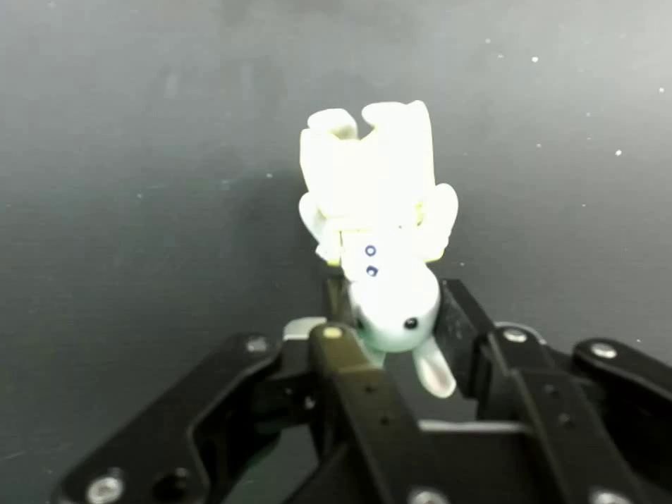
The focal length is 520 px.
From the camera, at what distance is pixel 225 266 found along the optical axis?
0.223 m

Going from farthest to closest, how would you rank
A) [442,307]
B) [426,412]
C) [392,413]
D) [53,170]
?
[426,412]
[53,170]
[442,307]
[392,413]

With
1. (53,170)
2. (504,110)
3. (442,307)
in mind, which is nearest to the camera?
(442,307)

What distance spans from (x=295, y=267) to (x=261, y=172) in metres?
0.044

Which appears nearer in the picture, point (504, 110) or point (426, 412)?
point (504, 110)

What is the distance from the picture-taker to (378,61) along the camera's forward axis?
215 mm

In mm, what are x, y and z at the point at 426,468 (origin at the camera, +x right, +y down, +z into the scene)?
(13, 31, 76)

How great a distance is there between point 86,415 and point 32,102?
5.39 inches

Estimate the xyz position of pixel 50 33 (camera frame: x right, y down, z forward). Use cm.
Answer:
(-11.2, -8.6, 19.6)

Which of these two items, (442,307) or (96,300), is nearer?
(442,307)

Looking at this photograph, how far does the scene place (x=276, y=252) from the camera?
22.4cm

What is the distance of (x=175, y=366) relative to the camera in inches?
8.98

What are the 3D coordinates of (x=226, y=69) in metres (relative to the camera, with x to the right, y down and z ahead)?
(-0.044, -0.074, 0.208)

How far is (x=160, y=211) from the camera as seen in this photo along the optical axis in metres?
0.215

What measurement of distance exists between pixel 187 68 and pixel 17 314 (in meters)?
0.128

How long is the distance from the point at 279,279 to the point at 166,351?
60 millimetres

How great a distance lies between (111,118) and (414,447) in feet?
0.598

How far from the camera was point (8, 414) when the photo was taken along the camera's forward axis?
22.2cm

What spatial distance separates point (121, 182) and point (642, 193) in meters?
0.228

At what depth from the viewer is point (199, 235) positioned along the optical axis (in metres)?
0.219

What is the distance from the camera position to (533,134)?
0.230 meters

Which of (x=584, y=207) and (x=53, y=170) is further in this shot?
(x=584, y=207)

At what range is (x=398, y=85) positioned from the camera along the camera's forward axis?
8.59 inches
